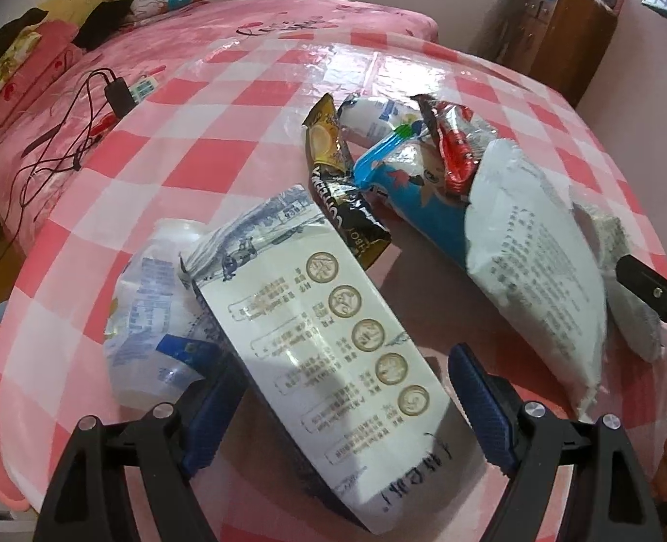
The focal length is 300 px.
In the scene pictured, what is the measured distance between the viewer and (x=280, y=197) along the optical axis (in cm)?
11.8

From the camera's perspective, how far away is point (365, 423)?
86mm

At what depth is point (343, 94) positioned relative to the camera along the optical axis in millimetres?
246

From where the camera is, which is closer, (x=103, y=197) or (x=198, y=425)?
(x=198, y=425)

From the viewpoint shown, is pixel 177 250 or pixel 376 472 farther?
pixel 177 250

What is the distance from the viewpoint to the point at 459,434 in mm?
89

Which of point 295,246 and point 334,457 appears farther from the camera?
point 295,246

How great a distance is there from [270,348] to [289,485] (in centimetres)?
6.3

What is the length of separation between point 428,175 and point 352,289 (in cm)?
7.7

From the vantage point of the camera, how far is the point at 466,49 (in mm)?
1745

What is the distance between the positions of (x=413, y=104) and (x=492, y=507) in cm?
31.2

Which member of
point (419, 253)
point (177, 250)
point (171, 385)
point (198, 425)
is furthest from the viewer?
point (419, 253)

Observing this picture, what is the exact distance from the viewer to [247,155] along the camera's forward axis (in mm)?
194

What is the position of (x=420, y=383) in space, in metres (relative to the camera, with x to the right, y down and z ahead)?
(0.030, 0.039, 0.095)

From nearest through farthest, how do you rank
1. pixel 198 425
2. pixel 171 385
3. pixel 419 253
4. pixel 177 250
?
pixel 198 425 → pixel 171 385 → pixel 177 250 → pixel 419 253

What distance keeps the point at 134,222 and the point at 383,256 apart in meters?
0.16

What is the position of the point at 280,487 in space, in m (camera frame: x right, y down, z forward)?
(-0.023, 0.088, 0.096)

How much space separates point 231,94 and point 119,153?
0.402ft

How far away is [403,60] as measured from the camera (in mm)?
312

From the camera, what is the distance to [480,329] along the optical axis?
0.14 m

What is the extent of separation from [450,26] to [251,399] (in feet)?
8.80

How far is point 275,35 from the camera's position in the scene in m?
0.36

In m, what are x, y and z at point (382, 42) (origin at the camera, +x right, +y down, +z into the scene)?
(0.068, -0.342, 0.344)
